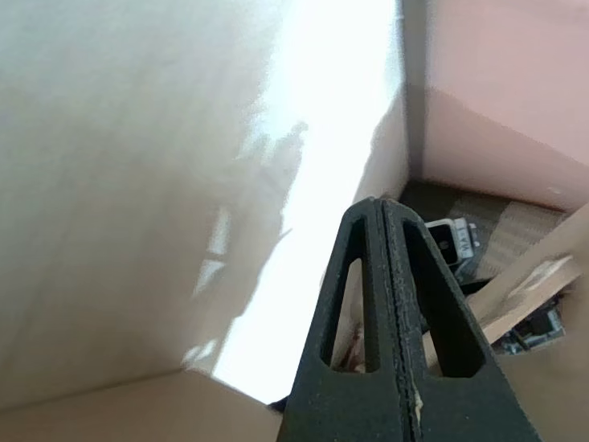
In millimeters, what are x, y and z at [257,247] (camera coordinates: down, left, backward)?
(24, 32, -468)

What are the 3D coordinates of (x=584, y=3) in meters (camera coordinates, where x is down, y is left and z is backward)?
(-0.236, -0.315, -0.548)

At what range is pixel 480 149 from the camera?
0.893 meters

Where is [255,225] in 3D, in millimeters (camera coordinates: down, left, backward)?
(4, 32, -450)

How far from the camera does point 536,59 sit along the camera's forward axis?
2.142ft

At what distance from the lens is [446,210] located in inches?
41.88

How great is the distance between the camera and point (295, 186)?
1.640 feet

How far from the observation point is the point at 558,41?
61.1cm

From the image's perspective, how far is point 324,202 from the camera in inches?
23.54

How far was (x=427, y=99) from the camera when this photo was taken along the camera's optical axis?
2.686 ft

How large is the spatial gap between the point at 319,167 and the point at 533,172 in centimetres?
53.3

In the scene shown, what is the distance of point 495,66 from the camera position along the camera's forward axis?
695 millimetres

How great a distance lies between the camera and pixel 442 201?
1071mm
